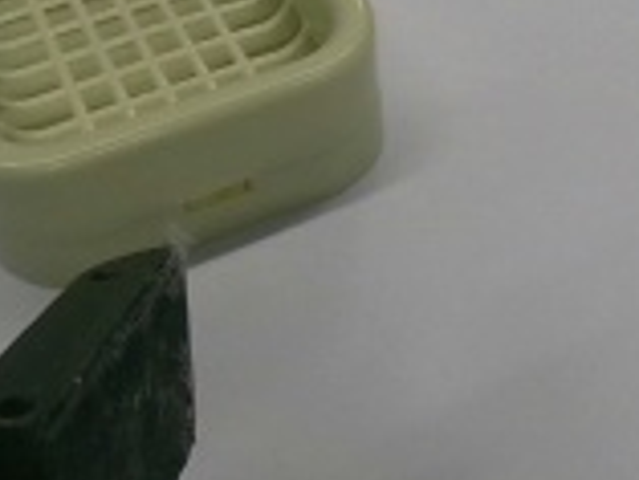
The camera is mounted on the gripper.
Distance (the spot at <478, 311>, the spot at <384, 453>) (inches) = 1.4
the spot at <225, 6> camera range (inches) = 7.9
viewer distance to the spot at <535, 87> (inches) = 8.1
depth at the spot at <478, 311> (inches) = 6.7
measured depth of the spot at <156, 63> (inches) = 7.5
